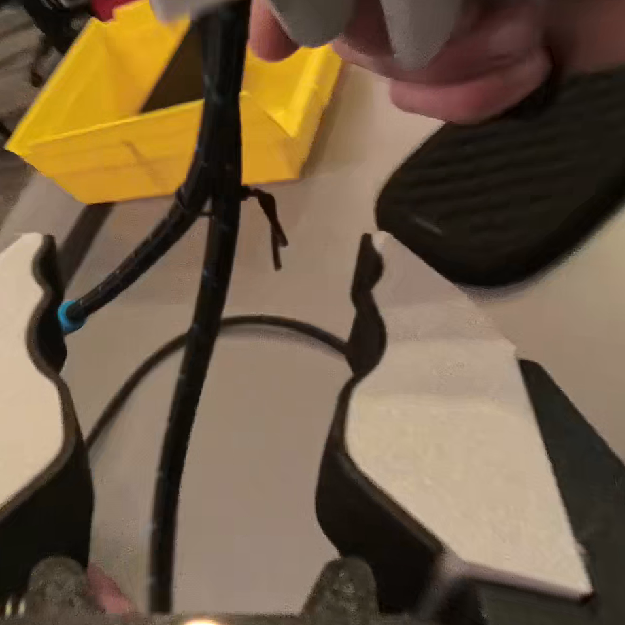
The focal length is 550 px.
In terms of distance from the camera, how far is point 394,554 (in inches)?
2.78

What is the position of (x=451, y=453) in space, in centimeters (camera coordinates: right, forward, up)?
(1.7, 7.9, -1.8)

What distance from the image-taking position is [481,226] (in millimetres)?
354

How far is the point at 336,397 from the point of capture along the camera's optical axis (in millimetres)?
347

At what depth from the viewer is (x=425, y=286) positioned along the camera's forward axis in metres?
0.110

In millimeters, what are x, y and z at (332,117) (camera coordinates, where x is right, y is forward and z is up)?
(14, 490, 176)

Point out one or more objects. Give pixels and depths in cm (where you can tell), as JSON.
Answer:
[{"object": "black braided HDMI cable", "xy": [200, 333]}, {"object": "yellow bin", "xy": [119, 135], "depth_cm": 43.7}]

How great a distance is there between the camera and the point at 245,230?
45.4 cm

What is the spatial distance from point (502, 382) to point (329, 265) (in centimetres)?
31.6

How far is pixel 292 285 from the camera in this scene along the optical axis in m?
0.406

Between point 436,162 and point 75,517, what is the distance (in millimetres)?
365

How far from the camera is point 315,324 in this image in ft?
1.250

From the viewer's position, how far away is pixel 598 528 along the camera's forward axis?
7.3 centimetres

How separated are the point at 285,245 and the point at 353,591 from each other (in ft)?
1.221
